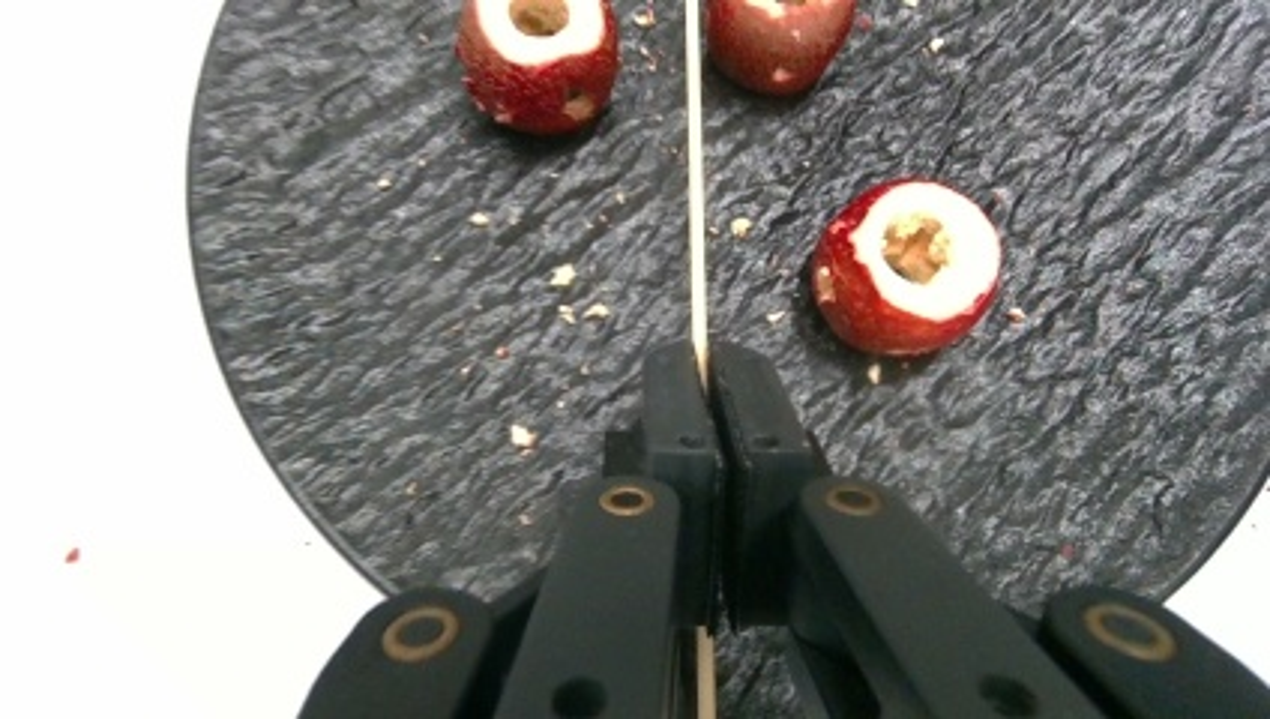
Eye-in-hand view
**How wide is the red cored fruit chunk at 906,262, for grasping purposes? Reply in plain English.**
Looks like 30 millimetres.

